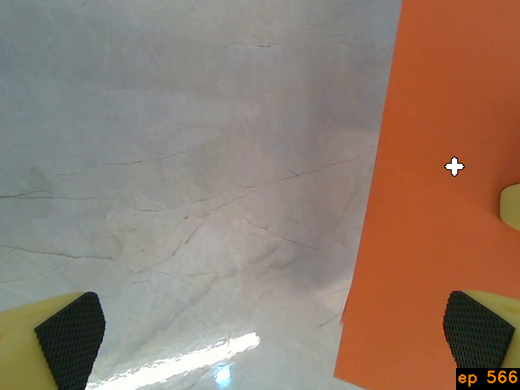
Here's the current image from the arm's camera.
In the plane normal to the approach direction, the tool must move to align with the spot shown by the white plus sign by 8.8cm to the right and 0.3cm up.
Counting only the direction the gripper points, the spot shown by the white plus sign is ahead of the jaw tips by 8.5cm.
